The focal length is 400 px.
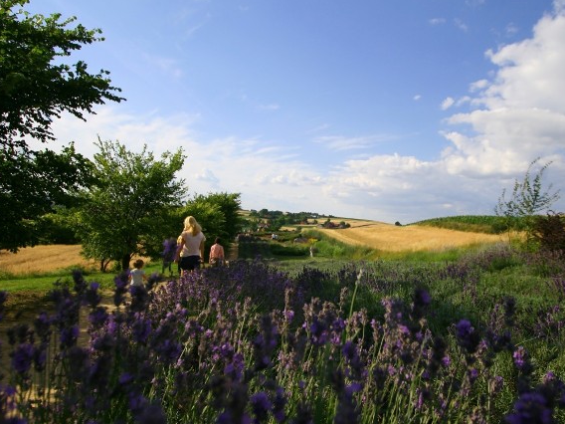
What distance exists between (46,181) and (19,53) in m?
2.90

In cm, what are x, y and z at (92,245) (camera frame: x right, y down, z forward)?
(-809, 145, 1777)

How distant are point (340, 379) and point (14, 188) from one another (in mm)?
10367

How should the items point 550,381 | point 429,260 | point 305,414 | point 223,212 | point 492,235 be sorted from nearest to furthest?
point 305,414 < point 550,381 < point 429,260 < point 492,235 < point 223,212

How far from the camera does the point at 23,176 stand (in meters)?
9.77

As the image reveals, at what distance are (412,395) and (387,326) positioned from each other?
525 mm

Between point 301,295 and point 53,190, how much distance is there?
7730mm

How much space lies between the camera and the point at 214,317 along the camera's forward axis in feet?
16.1

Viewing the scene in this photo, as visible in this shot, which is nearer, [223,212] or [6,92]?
[6,92]

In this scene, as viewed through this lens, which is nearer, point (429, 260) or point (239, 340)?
point (239, 340)

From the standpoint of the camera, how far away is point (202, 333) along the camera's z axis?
3170 mm

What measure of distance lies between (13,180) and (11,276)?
16687mm

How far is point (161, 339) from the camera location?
2420 mm

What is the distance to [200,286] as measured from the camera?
6213 millimetres

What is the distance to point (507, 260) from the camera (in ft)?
36.4

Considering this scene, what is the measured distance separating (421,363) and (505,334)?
1.88 feet

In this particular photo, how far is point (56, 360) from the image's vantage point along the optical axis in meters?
2.13

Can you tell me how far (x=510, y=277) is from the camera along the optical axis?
789 centimetres

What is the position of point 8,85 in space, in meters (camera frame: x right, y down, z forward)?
(-5.18, -2.41, 8.03)

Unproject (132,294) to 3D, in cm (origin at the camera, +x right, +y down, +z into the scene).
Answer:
(-80, 45, 222)

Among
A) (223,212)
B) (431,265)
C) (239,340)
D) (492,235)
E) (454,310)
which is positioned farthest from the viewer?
(223,212)

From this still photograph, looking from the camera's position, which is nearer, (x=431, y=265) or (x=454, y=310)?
(x=454, y=310)

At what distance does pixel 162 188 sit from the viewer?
19419mm
